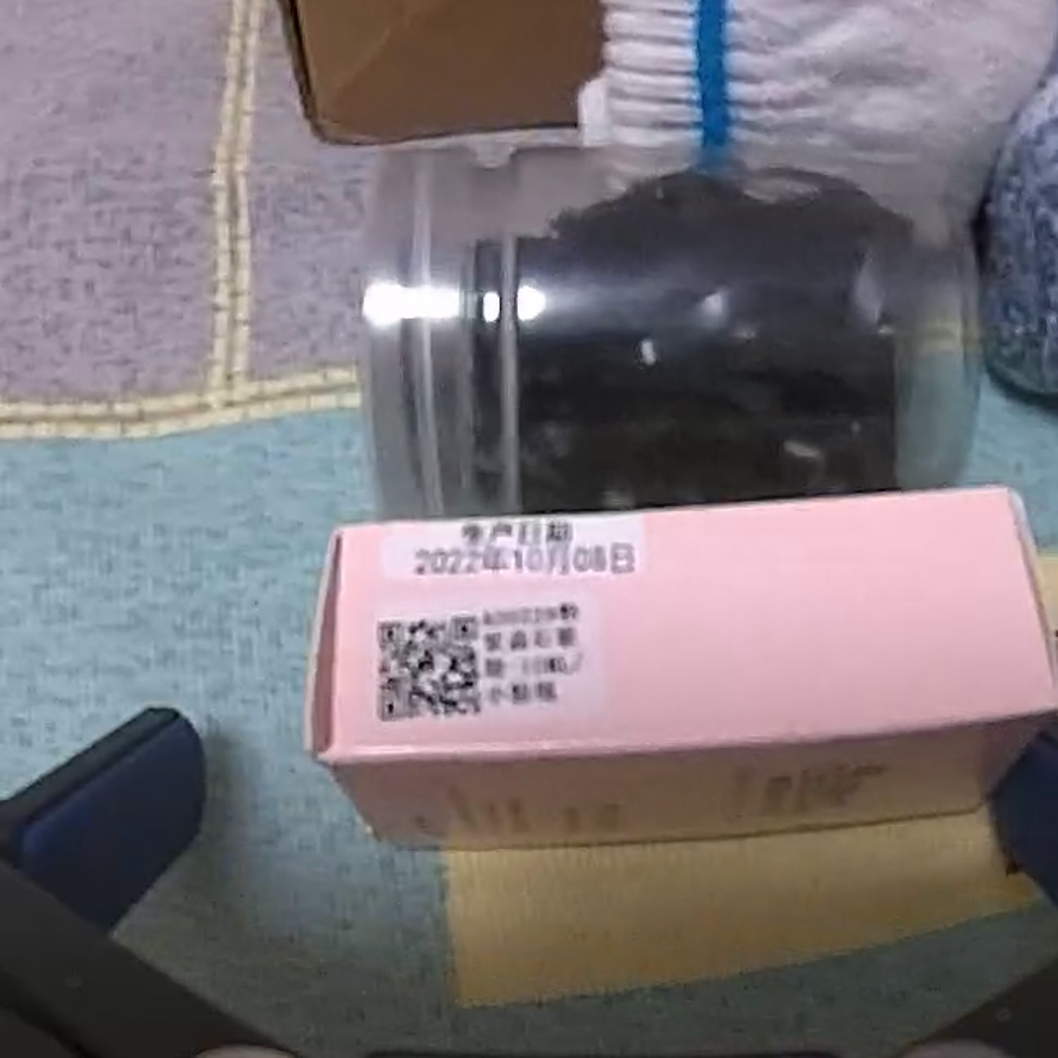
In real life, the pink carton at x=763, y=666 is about 8.0 centimetres long.
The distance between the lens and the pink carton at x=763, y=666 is 12.4 centimetres.
